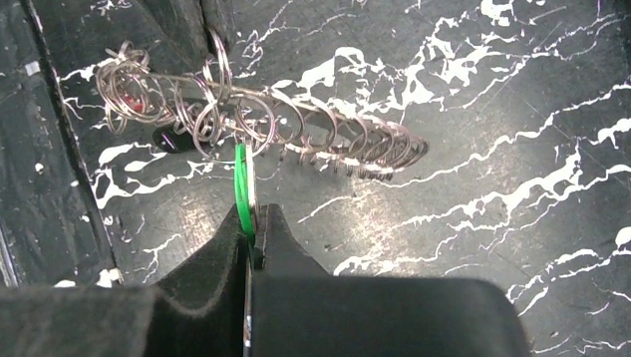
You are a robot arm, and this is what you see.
Checking: how far is point (108, 36) from my camera right now (centimetres)? Answer in JSON. Answer: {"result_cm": 30.2}
What's the depth to point (354, 61) (centimetres)? Answer in JSON. Answer: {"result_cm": 31.0}
What's the distance from my viewpoint to point (76, 197) (centimetres)? Answer in JSON. Answer: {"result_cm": 29.6}
How far away does point (495, 53) sit from the point where this was shot (centimetres)? Answer in JSON. Answer: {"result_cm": 31.6}
Camera distance of point (559, 232) (centimetres)? Answer in JSON. Answer: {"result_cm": 31.0}
Give me the direct distance from point (559, 232) to point (19, 324). Answer in centimetres. Answer in JSON. Answer: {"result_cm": 33.8}
